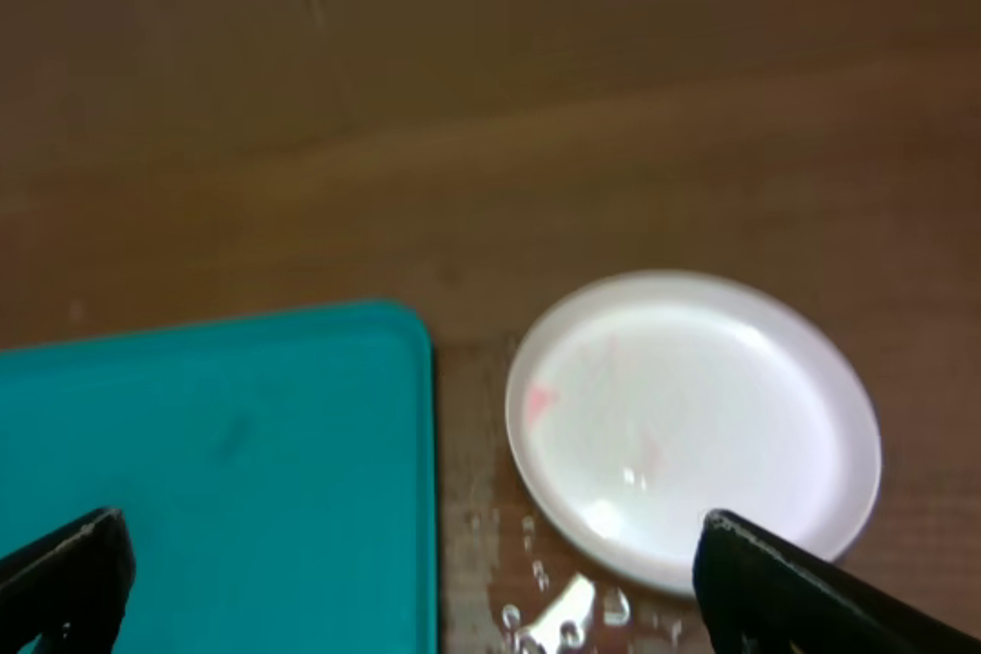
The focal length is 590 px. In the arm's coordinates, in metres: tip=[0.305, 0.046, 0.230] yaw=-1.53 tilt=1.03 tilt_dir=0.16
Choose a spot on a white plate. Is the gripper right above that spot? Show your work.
White plate: at (689, 427)
Going straight down, the gripper lands: below the image
Offset right in the image ≈ 0.111 m
Offset up in the image ≈ 0.116 m
Image right, in the arm's axes = (cos(yaw), sin(yaw)) = (cos(-1.53), sin(-1.53)) = (0.041, -0.999)
Image up, in the arm's axes = (-sin(yaw), cos(yaw)) = (0.999, 0.041)
Move = offset right × image right + offset up × image up = 0.111 × (0.041, -0.999) + 0.116 × (0.999, 0.041) = (0.120, -0.106) m
New position = tip + move = (0.305, 0.046) + (0.120, -0.106) = (0.425, -0.060) m
Length of the move = √(0.120² + (-0.106)²) = 0.160 m
Lined up (within 0.02 m)? 0.160 ≥ 0.02, so no
